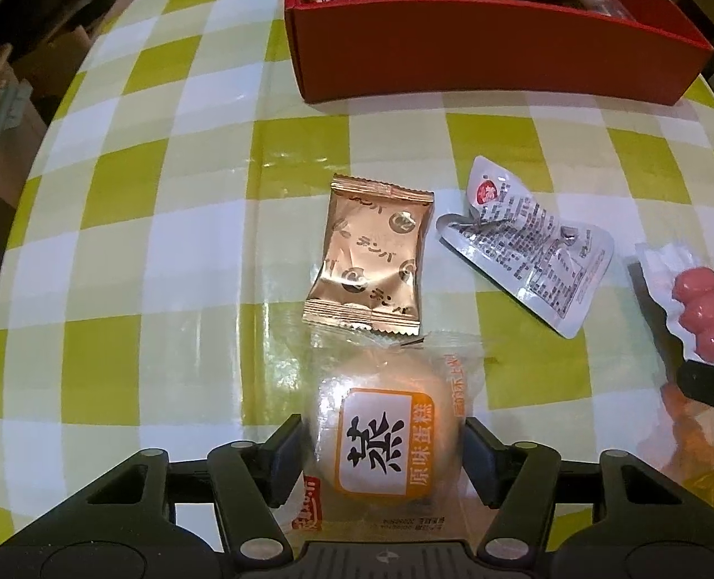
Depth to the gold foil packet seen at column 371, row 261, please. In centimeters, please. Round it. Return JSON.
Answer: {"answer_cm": 19}
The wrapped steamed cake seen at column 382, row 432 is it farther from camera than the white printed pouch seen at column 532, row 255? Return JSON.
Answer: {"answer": false}
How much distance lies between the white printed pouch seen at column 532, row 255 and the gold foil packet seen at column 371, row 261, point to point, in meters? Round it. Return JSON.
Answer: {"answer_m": 0.08}
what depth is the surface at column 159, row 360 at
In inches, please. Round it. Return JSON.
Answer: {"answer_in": 7}
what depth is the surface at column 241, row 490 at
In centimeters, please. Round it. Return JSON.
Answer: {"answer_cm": 8}
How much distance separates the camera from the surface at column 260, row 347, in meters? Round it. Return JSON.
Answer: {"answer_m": 0.18}
